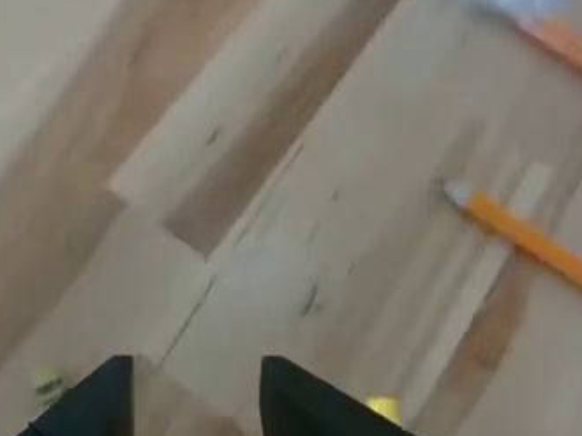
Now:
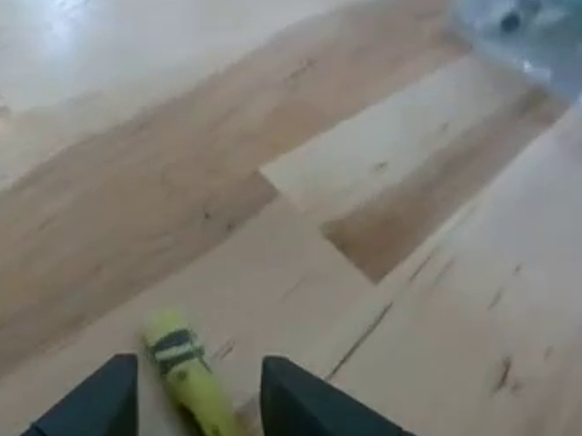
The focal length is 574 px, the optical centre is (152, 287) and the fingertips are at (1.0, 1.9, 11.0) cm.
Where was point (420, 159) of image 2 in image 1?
[255, 108]
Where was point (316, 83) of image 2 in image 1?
[158, 55]
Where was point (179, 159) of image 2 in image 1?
[41, 202]
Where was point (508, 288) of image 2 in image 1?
[324, 217]
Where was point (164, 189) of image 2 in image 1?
[36, 235]
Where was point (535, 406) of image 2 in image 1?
[335, 317]
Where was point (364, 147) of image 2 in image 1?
[200, 118]
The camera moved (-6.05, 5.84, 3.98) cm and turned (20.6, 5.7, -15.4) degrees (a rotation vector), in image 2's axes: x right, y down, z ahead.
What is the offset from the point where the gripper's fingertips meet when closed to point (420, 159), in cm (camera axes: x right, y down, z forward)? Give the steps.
Same point in image 1: (255, 108)
Lens distortion: small
With the camera's turn undone = (255, 108) rotated by (-20.6, -5.7, 15.4) degrees = (209, 343)
Parallax in x = 209 - 420 = -211 px
Pixels from centre = 209 - 152 = 57 px
Depth = (focal length · move right - pixels from centre · move ahead) / parallax = (574 · (-6.05) - 57 · 3.98) / (-211) = (-3472.7 - 226.86) / (-211) = -3699.56 / (-211) = 17.5 cm
Right of the camera = (x - centre x) · depth / focal length = (420 - 152) · 17.5 / 574 = 8.2 cm
Down from the camera = (y - centre y) · depth / focal length = (159 - 287) · 17.5 / 574 = -3.9 cm
From the fingertips = (right, down, depth) - fingertips = (8.2, -3.9, 17.5) - (1.0, 1.9, 11.0) = (7.2, -5.8, 6.5) cm
Between the fingers? no
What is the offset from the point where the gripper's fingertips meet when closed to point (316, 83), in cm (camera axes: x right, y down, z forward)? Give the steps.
Same point in image 1: (158, 55)
Lens distortion: small
With the camera's turn undone = (158, 55) rotated by (-20.6, -5.7, 15.4) degrees = (133, 272)
Parallax in y = 272 - 83 = 189 px
Pixels from centre = 272 - 287 = -15 px
Depth = (focal length · move down - pixels from centre · move ahead) / parallax = (574 · 5.84 - (-15) · 3.98) / 189 = (3352.16 - (-59.7)) / 189 = 3411.86 / 189 = 18.1 cm
Right of the camera = (x - centre x) · depth / focal length = (316 - 152) · 18.1 / 574 = 5.2 cm
Down from the camera = (y - centre y) · depth / focal length = (83 - 287) · 18.1 / 574 = -6.4 cm
From the fingertips = (right, down, depth) - fingertips = (5.2, -6.4, 18.1) - (1.0, 1.9, 11.0) = (4.2, -8.3, 7.1) cm
Between the fingers? no
